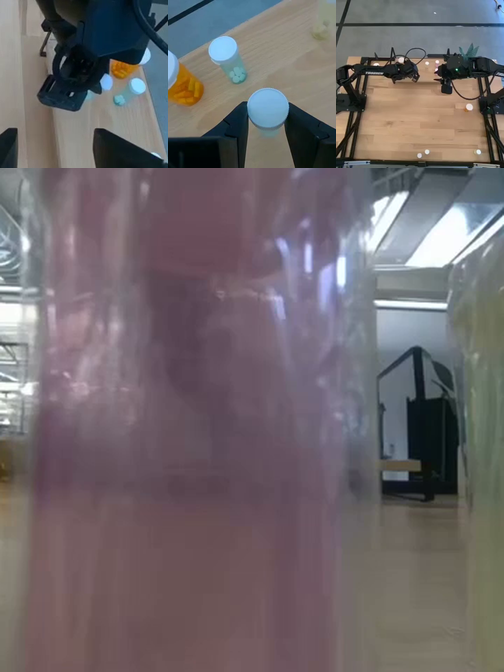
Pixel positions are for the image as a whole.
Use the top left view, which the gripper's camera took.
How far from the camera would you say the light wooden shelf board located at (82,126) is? Its depth is about 43.7 centimetres.
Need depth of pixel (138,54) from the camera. 26.3 centimetres.
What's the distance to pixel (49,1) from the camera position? 26.1 centimetres, roughly.
